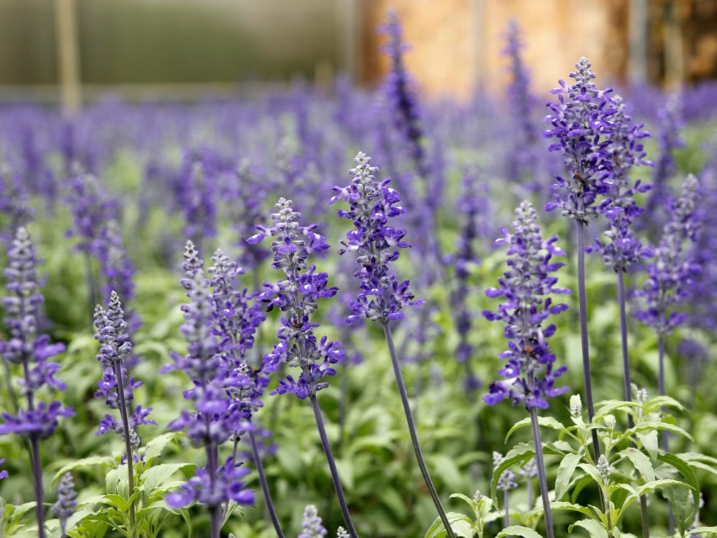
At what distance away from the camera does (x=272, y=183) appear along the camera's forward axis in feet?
18.0

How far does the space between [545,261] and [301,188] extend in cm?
335

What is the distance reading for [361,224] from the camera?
8.14ft

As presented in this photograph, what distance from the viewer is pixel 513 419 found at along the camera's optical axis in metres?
5.10

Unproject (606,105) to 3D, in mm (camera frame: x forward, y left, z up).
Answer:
(2625, -868, 572)

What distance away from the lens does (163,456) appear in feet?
15.1

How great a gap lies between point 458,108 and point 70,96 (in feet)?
38.5

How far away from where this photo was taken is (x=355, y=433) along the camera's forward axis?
4.92 meters

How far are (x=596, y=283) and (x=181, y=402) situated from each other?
302 centimetres

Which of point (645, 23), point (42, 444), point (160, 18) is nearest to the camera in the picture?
point (42, 444)

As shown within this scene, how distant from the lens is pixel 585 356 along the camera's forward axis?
2619mm

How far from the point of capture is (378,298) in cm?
257

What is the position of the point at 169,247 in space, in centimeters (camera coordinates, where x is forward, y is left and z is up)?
(741, 184, 21)

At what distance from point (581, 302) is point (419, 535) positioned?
8.05 feet

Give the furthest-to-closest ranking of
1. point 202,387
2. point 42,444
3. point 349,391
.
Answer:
1. point 349,391
2. point 42,444
3. point 202,387

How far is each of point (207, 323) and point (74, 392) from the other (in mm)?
2780

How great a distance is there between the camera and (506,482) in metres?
2.97

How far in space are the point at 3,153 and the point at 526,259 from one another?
34.9ft

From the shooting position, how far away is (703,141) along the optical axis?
34.3 ft

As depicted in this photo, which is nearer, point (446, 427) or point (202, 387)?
point (202, 387)

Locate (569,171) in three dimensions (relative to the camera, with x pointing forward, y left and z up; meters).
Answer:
(2.65, -0.74, 0.34)

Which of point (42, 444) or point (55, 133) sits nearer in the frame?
point (42, 444)

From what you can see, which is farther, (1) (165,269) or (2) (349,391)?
(1) (165,269)
